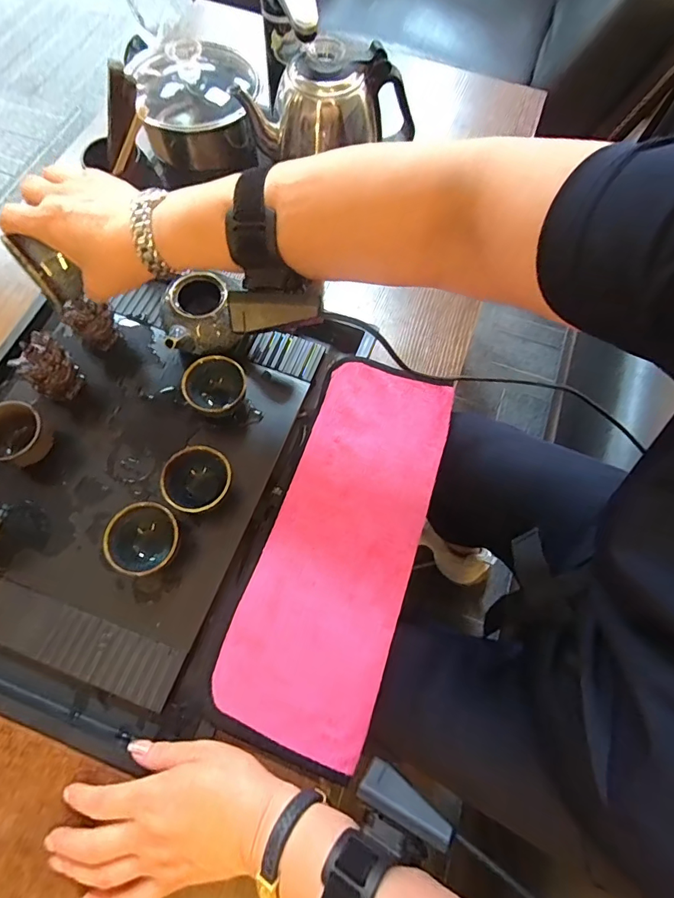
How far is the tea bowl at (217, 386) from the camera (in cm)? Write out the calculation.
Edge pixels: (180, 386), (246, 386)
True span ≈ 7.0 cm
Span in pixels = 246 - 180 = 66 px
Focal length ≈ 440 px
Depth = focal length * true span / span in pixels = 440 * 7.0 / 66 = 46.7 cm
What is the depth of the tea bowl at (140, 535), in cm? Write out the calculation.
Edge pixels: (102, 539), (179, 539)
True span ≈ 7.1 cm
Span in pixels = 179 - 102 = 77 px
Depth = focal length * true span / span in pixels = 440 * 7.1 / 77 = 40.6 cm
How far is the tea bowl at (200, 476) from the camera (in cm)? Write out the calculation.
Edge pixels: (159, 480), (232, 480)
True span ≈ 7.1 cm
Span in pixels = 232 - 159 = 73 px
Depth = focal length * true span / span in pixels = 440 * 7.1 / 73 = 42.8 cm
